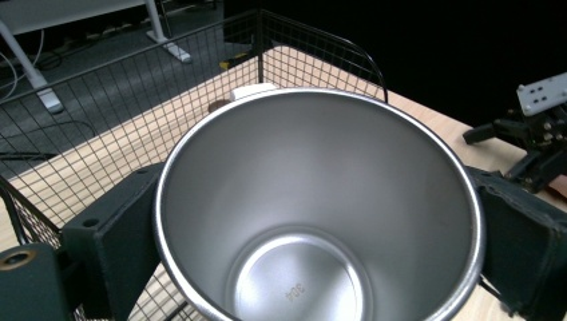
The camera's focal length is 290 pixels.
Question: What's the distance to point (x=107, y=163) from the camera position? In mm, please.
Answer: Point (x=107, y=163) has a depth from the camera of 399 mm.

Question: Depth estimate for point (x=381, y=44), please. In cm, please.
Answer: The camera is separated from point (x=381, y=44) by 78.6 cm.

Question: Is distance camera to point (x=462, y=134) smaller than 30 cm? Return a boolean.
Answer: false

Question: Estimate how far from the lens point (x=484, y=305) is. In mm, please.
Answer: The distance from the camera to point (x=484, y=305) is 291 mm.

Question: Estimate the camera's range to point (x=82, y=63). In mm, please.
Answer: The range from the camera to point (x=82, y=63) is 1724 mm.

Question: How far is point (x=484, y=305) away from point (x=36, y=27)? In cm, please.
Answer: Measured point to point, point (x=484, y=305) and point (x=36, y=27) are 203.9 cm apart.

